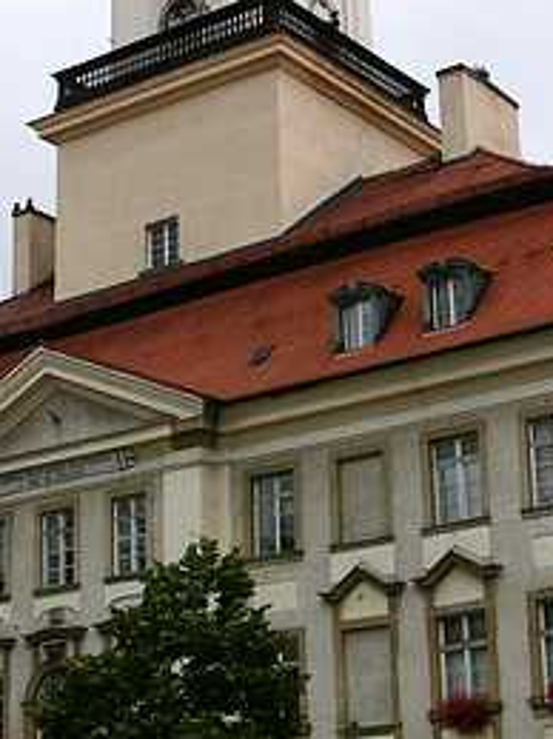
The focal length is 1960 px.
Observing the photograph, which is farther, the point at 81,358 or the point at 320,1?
the point at 320,1

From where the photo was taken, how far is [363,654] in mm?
33990

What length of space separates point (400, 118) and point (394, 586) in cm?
1641

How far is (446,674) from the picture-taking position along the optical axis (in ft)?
108

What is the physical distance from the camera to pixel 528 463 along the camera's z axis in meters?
32.9

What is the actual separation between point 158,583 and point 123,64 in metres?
19.7

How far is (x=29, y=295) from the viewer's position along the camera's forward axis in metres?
49.0

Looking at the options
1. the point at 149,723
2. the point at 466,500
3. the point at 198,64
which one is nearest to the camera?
the point at 149,723

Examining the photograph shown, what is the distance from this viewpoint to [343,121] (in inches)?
1774

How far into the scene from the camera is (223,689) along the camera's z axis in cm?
2849

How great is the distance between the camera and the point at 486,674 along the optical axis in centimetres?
3251

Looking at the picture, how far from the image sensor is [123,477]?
37730 mm

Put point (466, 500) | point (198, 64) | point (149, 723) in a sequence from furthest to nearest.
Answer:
point (198, 64), point (466, 500), point (149, 723)

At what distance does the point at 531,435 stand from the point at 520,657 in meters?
3.75

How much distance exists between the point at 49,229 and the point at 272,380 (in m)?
15.7

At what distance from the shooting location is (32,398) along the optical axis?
129 feet

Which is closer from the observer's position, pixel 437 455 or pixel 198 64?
pixel 437 455

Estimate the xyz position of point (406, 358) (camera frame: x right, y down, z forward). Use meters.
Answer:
(2.27, -0.20, 34.32)

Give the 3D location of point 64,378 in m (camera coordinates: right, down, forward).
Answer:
(-4.20, 0.17, 38.60)

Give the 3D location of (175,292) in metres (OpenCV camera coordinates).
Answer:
(-2.10, -1.60, 40.53)

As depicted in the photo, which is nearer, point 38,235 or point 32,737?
point 32,737

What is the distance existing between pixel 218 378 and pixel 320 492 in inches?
142

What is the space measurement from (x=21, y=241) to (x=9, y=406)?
11331mm
